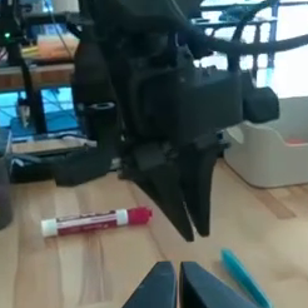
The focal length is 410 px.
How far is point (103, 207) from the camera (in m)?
0.50
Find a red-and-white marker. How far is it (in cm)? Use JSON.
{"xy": [96, 222], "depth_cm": 44.1}
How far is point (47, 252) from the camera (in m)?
0.42
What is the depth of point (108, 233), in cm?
44.4
